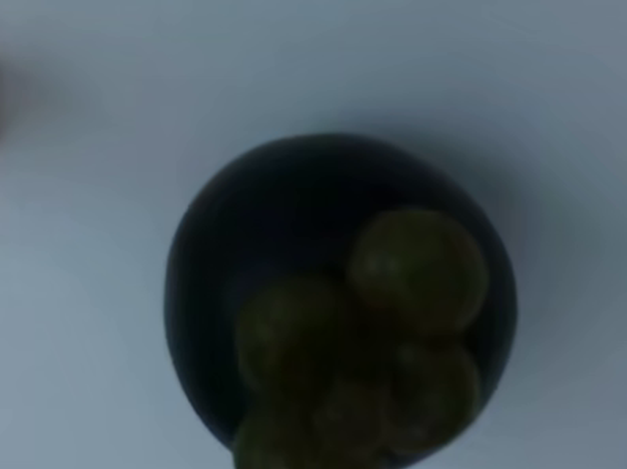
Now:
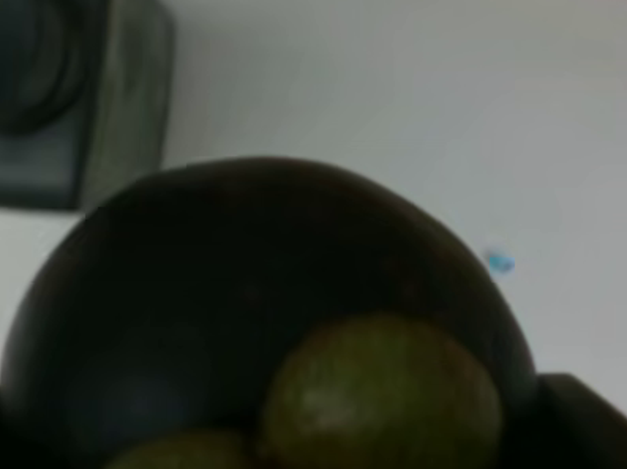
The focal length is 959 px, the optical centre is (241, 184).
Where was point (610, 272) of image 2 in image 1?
out of view
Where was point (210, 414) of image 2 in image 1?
moved
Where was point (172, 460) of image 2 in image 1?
moved
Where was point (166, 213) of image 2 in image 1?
moved
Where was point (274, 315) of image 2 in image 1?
moved
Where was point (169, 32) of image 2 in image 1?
out of view
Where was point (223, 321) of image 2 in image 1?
moved
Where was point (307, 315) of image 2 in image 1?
moved
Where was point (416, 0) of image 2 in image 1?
out of view
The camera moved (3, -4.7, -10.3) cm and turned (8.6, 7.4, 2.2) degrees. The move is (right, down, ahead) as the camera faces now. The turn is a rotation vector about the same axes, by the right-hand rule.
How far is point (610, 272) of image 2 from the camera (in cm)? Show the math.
Same point in image 1: out of view, so can't triangulate
Depth ≈ 30.4 cm
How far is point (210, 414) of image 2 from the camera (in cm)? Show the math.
Same point in image 1: it moved, so can't triangulate
Depth ≈ 9.4 cm
